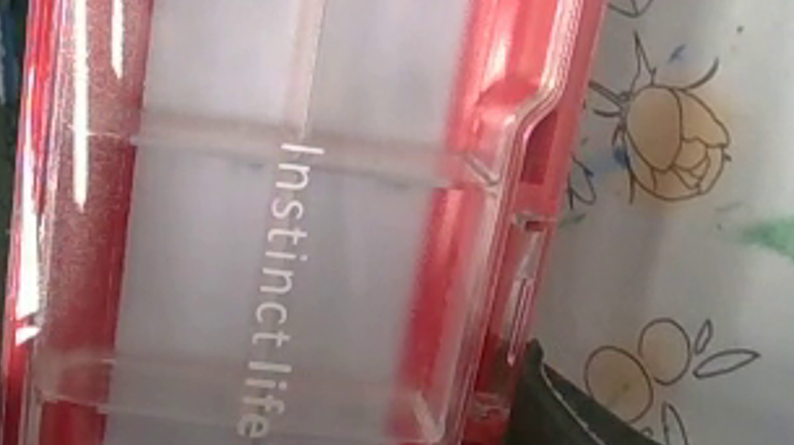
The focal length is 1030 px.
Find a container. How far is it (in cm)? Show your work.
Pixel: (313, 24)
Endpoints: (16, 201), (534, 287)
Apparent span = √((534 − 16)² + (287 − 201)²) = 525 px
Real span ≈ 6.6 cm
Depth = focal length × real span ÷ apparent span = 1030 × 6.6 ÷ 525 = 12.9 cm
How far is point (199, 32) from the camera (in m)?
0.128
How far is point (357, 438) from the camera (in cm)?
13.4
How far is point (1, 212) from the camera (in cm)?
34.6
